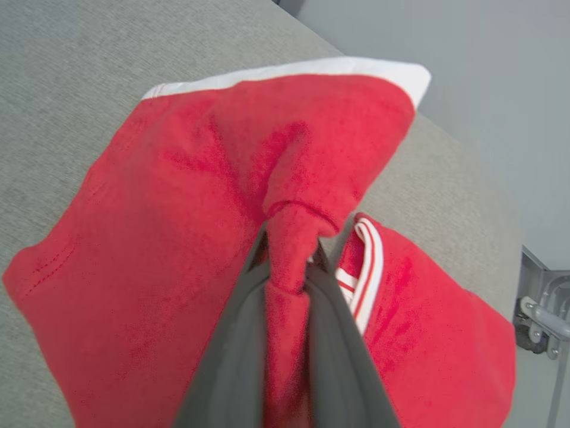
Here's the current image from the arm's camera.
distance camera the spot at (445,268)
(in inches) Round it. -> 11 in
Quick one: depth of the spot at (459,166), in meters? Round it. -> 0.34 m
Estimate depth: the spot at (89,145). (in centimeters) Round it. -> 19 cm
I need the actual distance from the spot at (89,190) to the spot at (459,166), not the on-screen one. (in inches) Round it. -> 14 in
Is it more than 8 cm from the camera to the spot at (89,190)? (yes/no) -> yes
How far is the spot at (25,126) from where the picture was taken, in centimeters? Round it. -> 18 cm
